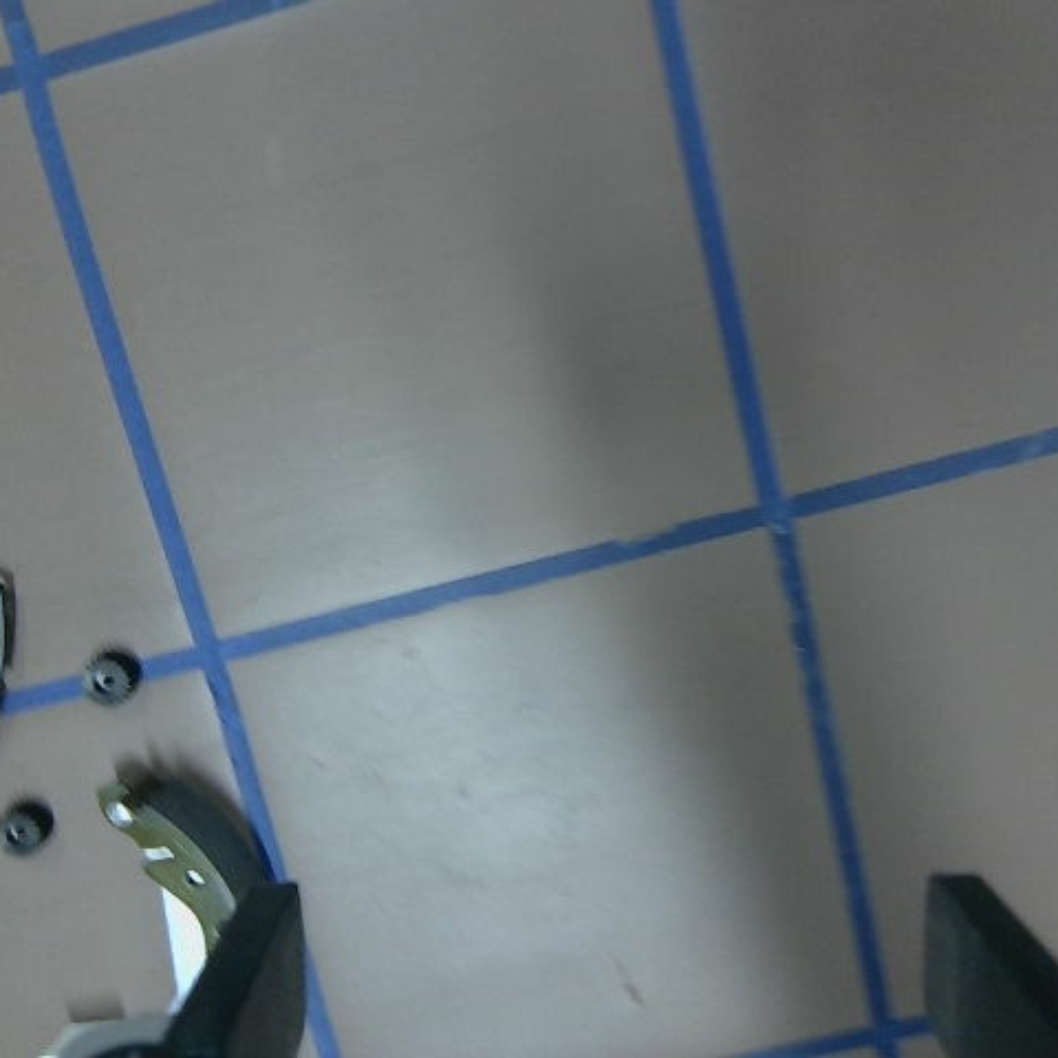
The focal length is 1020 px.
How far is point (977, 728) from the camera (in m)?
0.42
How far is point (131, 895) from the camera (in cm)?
44.4
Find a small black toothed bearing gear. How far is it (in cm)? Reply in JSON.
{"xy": [113, 673], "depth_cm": 42.1}
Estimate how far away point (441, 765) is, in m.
0.43
